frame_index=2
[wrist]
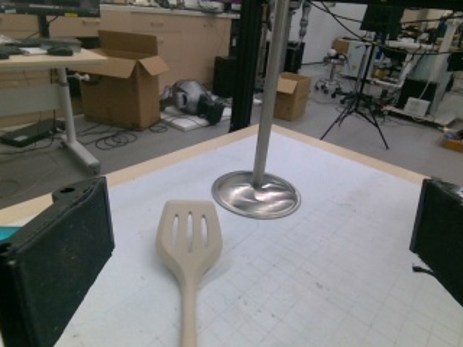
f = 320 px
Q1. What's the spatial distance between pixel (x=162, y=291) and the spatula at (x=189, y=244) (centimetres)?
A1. About 8 cm

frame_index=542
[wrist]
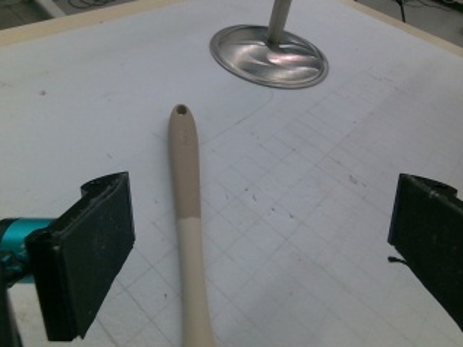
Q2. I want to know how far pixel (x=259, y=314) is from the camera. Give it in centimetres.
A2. About 18 cm

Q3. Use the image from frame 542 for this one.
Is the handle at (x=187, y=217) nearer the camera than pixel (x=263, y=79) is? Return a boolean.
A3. True

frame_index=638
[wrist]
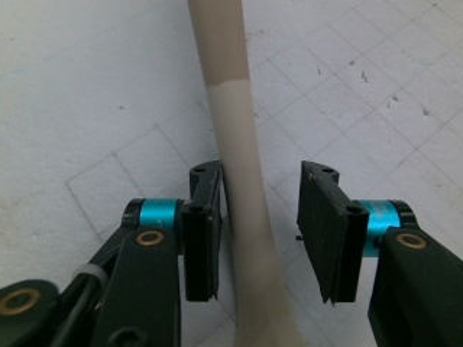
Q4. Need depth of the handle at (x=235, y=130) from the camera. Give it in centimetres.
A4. About 9 cm

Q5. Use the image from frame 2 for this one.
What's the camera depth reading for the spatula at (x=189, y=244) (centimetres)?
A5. About 40 cm

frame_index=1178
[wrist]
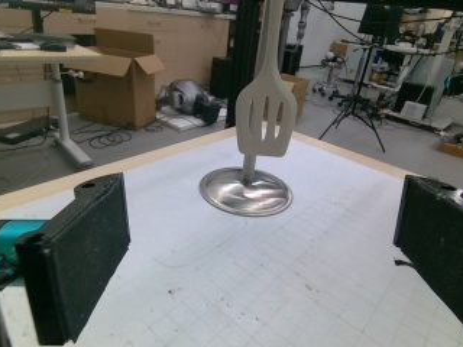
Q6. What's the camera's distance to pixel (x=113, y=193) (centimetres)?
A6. About 9 cm

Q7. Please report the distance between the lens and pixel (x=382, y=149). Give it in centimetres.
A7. About 255 cm

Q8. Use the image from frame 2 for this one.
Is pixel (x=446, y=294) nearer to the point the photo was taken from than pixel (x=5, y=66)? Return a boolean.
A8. True

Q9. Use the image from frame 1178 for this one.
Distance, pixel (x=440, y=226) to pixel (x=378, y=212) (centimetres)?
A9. About 45 cm

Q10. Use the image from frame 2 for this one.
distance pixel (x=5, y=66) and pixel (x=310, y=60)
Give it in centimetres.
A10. About 439 cm

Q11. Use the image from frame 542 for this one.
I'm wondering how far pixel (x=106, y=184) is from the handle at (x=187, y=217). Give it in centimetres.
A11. About 13 cm

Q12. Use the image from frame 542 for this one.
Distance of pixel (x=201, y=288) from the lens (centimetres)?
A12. About 19 cm

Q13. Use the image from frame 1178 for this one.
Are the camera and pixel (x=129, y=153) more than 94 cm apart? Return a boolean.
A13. True

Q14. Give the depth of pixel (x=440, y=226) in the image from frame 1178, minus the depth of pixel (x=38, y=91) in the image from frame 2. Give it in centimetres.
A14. -170 cm

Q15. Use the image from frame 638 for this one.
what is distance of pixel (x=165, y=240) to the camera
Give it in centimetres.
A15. About 6 cm

